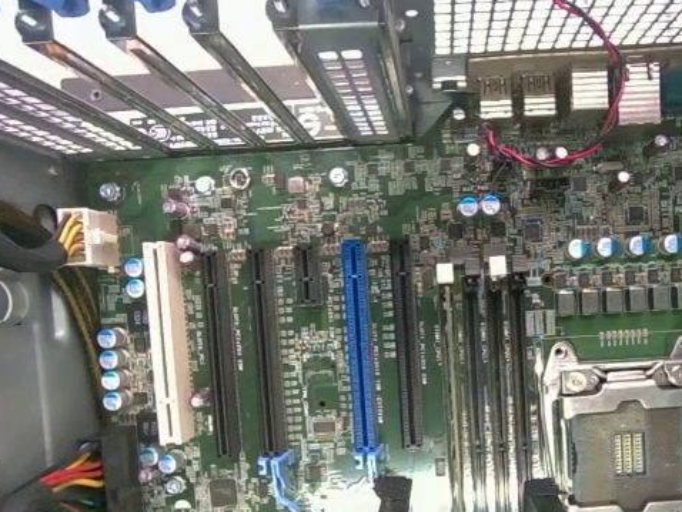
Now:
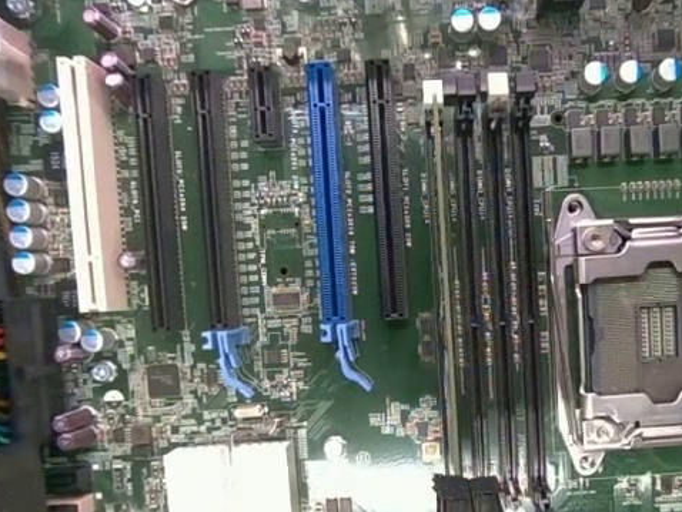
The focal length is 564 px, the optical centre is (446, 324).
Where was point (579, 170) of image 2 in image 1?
[565, 321]
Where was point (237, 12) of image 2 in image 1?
[284, 194]
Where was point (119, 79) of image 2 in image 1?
[190, 256]
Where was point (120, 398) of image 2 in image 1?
[188, 506]
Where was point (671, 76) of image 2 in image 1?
[639, 251]
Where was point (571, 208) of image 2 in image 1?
[558, 353]
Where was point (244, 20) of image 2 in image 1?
[290, 201]
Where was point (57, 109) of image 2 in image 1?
[141, 278]
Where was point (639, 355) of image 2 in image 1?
[614, 473]
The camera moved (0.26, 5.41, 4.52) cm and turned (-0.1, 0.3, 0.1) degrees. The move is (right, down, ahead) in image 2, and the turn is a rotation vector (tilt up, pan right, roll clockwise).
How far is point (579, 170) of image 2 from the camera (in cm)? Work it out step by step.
Same point in image 1: (565, 321)
Lens distortion: small
Without the rotation = (565, 321) rotated by (0.1, -0.3, -0.1) degrees = (562, 320)
Disparity in y = 320 - 170 = 150 px
Pixels from centre = 320 - 324 = -4 px
Depth = (focal length × move down - pixels from centre × move ahead) / disparity = (564 × 5.41 - (-4) × 4.52) / 150 = (3051.24 - (-18.08)) / 150 = 3069.32 / 150 = 20.5 cm
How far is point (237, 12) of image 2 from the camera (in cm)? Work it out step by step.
Same point in image 1: (284, 194)
Lens distortion: small
Without the rotation = (284, 194) rotated by (0.1, -0.3, -0.1) degrees = (281, 193)
Disparity in y = 193 - 12 = 181 px
Pixels from centre = 193 - 324 = -131 px
Depth = (focal length × move down - pixels from centre × move ahead) / disparity = (564 × 5.41 - (-131) × 4.52) / 181 = (3051.24 - (-592.12)) / 181 = 3643.36 / 181 = 20.1 cm
